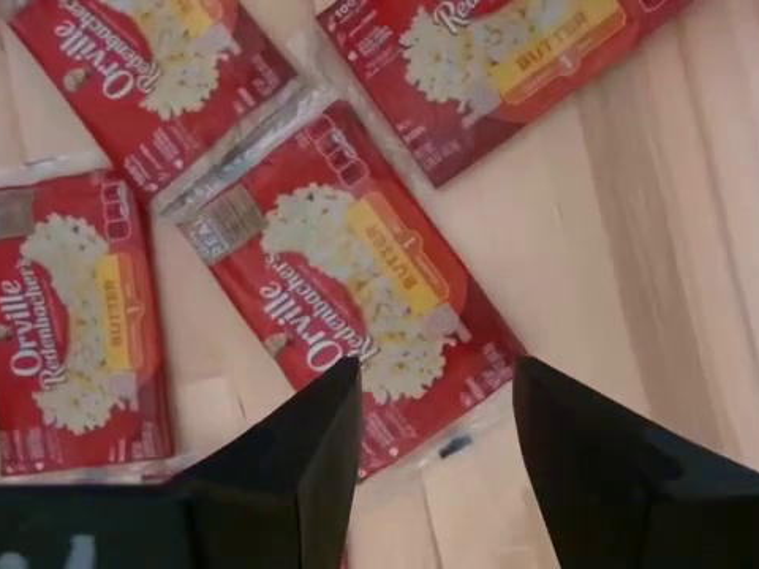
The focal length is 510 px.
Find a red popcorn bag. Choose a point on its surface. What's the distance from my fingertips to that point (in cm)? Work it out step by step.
Where the fingertips would meet: at (444, 375), depth ≈ 10.9 cm
Red popcorn bag: at (56, 231), depth ≈ 27.2 cm
Forward = object depth − fingertip depth = 27.2 − 10.9 = 16.3 cm
Right of the fingertips ≈ -19.2 cm
Down from the fingertips ≈ -4.9 cm
Total distance = √(forward² + right² + down²) = √(16.3² + (-19.2)² + (-4.9)²) = 25.7 cm
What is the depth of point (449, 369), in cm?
23.9
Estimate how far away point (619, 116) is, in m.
0.236
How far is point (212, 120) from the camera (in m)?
0.258
